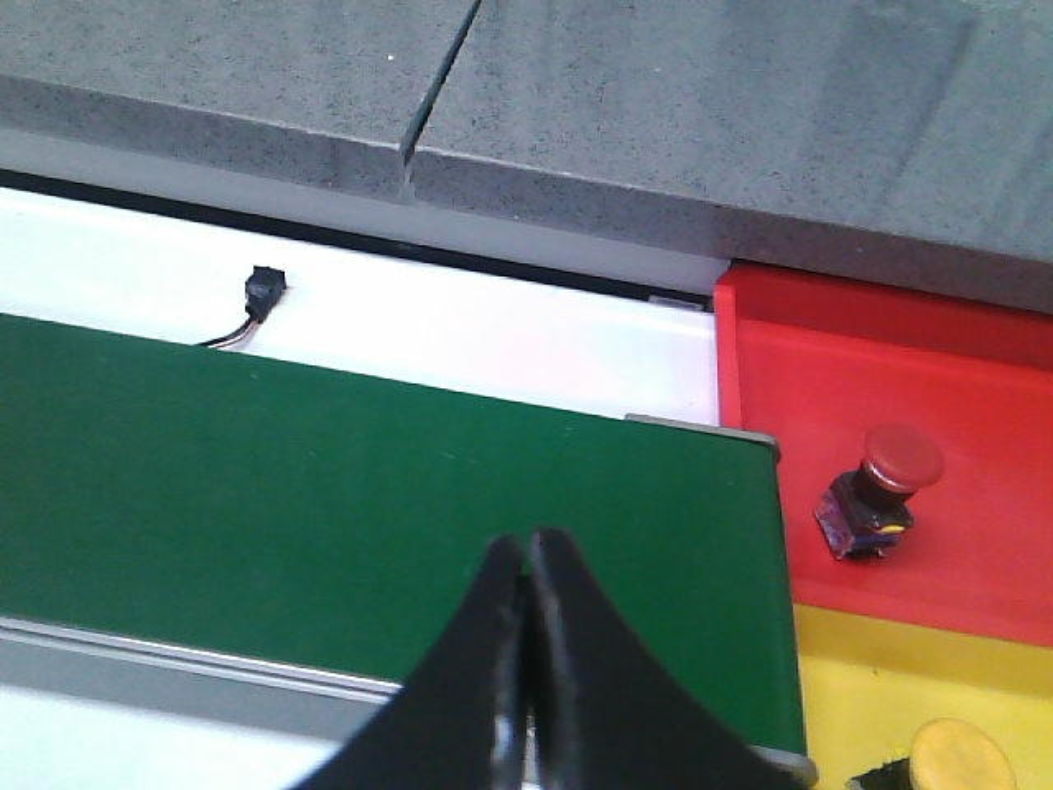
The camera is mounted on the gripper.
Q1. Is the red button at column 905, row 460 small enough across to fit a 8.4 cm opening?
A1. yes

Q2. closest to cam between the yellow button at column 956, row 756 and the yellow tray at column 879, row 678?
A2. yellow button

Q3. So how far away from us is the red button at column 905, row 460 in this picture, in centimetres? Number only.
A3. 39.6

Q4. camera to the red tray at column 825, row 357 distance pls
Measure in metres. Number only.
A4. 0.554

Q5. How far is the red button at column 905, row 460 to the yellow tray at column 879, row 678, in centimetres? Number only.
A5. 10.7

